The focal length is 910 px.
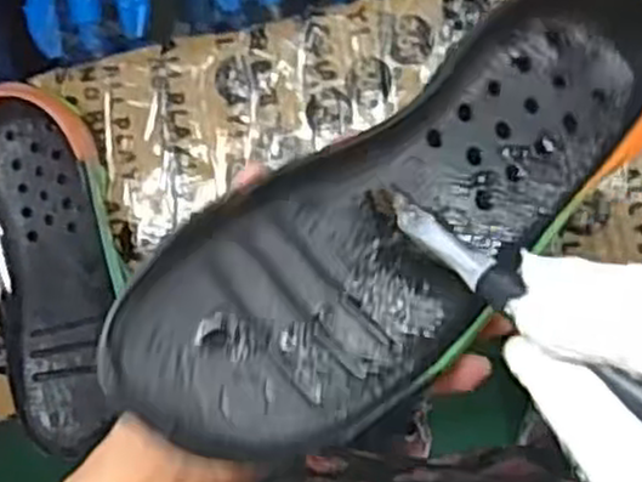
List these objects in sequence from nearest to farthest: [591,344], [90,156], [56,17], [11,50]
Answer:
[591,344]
[90,156]
[56,17]
[11,50]

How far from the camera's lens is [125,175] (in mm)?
661

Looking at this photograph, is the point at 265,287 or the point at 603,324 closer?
the point at 603,324

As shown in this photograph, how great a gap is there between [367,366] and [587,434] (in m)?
0.087

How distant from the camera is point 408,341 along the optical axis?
346mm

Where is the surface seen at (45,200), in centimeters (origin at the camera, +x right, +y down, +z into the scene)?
(-19.6, -2.8, 65.0)

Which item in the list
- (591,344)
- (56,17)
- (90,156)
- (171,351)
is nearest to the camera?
(591,344)

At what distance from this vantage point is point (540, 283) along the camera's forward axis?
304mm

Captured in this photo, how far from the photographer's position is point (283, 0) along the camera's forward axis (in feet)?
2.212

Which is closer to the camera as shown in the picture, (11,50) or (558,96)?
(558,96)

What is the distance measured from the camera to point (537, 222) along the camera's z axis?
36.6 centimetres

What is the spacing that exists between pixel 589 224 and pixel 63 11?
0.423 meters

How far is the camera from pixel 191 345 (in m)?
0.316

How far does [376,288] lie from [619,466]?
11.2cm

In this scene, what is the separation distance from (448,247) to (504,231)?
4.4 cm

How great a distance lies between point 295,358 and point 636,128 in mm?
169

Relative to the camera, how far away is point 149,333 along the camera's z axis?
30.8 centimetres

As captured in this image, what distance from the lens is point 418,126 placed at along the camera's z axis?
14.27 inches

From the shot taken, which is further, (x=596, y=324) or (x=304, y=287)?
(x=304, y=287)

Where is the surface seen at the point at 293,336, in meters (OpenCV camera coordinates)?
(-0.010, 0.035, 0.335)

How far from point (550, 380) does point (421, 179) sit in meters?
0.102

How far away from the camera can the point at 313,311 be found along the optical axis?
0.340m

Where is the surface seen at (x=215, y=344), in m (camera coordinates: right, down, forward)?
(-0.037, 0.037, 0.321)
